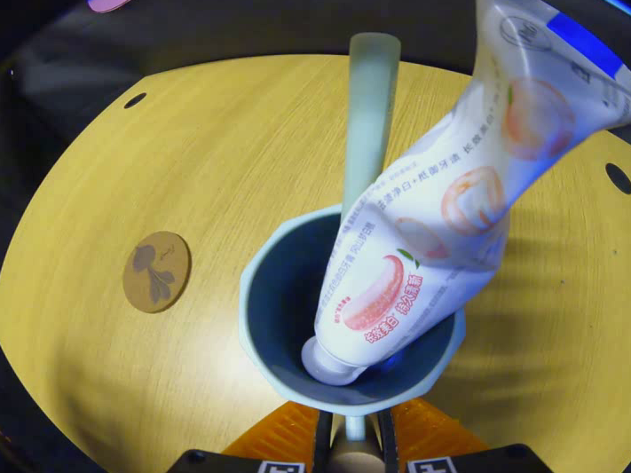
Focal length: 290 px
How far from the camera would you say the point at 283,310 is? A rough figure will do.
It's roughly 12 cm from the lens.
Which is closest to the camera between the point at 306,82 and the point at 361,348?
The point at 361,348 is the nearer one.
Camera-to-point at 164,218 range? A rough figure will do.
25 cm or so.
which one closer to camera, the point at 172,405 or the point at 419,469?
Going with the point at 419,469.
